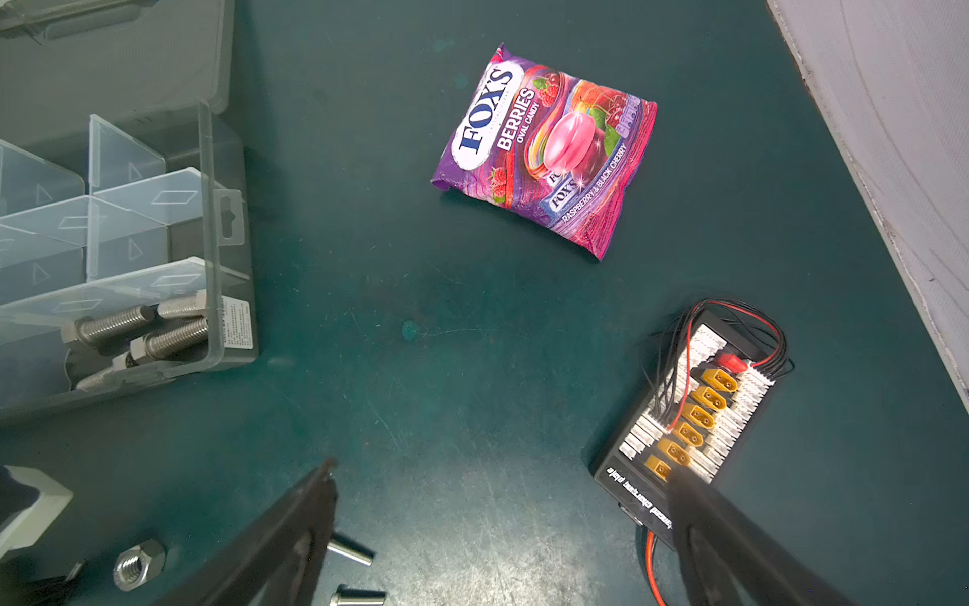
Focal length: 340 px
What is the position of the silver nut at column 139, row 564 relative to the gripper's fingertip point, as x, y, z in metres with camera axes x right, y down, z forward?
(-0.247, 0.123, 0.139)
